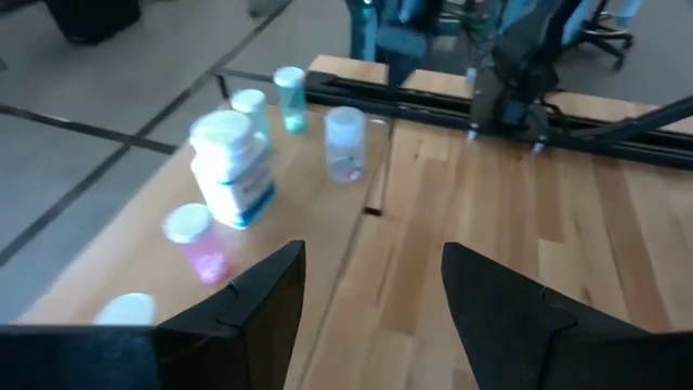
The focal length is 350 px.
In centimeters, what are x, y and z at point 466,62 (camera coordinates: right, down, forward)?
(77.3, -89.8, 230.6)

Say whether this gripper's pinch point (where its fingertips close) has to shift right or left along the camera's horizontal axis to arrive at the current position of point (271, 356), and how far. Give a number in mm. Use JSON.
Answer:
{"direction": "left", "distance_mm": 26}

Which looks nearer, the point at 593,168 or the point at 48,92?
the point at 593,168

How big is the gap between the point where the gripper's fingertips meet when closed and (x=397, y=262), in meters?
0.327

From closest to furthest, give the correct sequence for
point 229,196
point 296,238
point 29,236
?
point 229,196 < point 296,238 < point 29,236

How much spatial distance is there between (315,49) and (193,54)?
0.870 meters

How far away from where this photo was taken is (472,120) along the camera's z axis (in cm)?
57.9

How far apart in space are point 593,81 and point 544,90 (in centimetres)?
206.6

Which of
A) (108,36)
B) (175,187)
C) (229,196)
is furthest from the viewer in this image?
(108,36)

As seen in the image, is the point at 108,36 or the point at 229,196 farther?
the point at 108,36

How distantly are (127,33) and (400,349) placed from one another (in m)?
3.286

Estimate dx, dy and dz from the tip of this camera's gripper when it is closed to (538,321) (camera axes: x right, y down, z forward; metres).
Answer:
(0.024, 0.003, -0.047)

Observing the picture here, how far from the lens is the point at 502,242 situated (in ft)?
1.469

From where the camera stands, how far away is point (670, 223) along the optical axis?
466 mm

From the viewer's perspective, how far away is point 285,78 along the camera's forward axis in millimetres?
324

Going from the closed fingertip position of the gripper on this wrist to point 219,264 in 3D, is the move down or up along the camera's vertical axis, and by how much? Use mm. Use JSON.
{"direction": "down", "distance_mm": 27}

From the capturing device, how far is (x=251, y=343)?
60 mm

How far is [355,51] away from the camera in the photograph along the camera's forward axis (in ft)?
7.133

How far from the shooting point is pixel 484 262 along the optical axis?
8.8cm

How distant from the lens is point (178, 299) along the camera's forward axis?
9.48 inches

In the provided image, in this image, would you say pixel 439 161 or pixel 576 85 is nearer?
pixel 439 161

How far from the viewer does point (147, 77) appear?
2.279 m

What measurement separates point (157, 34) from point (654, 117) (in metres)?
3.146

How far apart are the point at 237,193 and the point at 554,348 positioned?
227 mm

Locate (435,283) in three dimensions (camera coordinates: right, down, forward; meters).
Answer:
(0.101, 0.099, 0.409)

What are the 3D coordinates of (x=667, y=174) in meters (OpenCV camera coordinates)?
(0.484, -0.035, 0.527)

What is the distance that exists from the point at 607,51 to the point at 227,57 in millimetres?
2570
